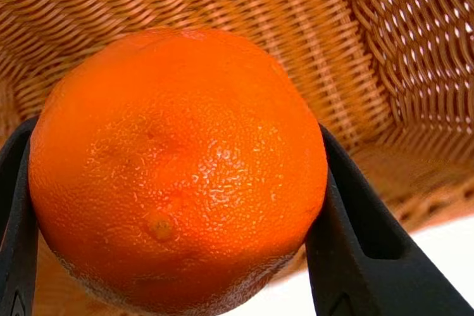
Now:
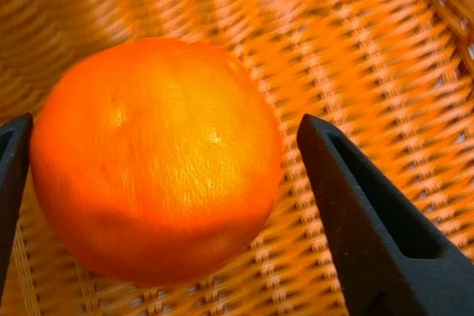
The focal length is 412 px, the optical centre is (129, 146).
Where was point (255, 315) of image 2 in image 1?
hidden
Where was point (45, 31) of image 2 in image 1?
out of view
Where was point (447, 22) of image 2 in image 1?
out of view
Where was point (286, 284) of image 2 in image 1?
hidden
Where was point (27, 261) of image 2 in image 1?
hidden
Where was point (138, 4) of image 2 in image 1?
out of view
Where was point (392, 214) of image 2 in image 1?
on the gripper
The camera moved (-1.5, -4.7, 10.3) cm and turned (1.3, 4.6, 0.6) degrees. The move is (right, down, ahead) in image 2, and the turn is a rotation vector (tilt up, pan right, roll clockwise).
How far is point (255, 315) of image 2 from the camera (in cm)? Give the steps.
Match in image 1: hidden, so can't triangulate
Estimated depth ≈ 16.2 cm
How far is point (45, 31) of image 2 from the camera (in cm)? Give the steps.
Match in image 1: out of view, so can't triangulate
Estimated depth ≈ 14.9 cm
